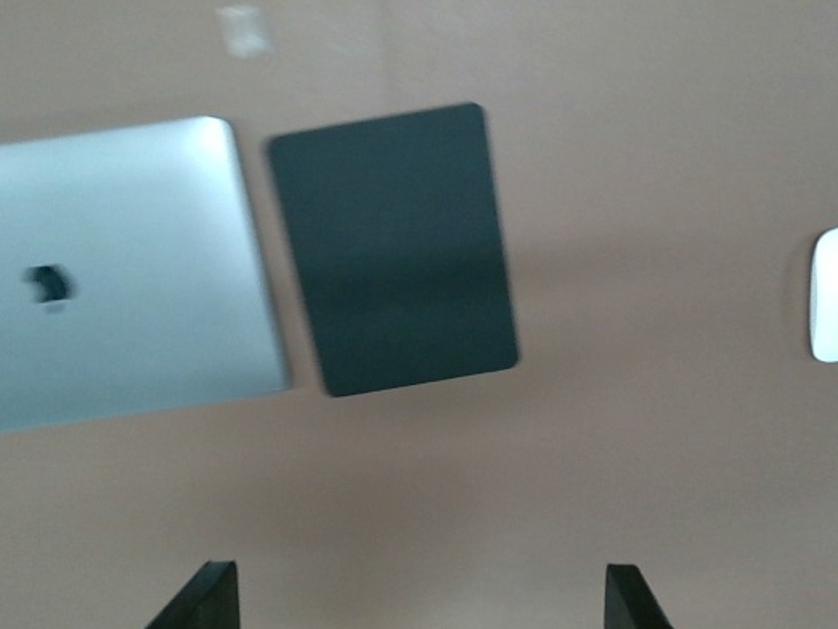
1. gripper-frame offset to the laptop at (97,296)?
Left by 0.265 m / up by 0.072 m / forward by 0.307 m
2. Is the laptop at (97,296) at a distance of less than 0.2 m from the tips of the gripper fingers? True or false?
False
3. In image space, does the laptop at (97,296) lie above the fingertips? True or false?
True
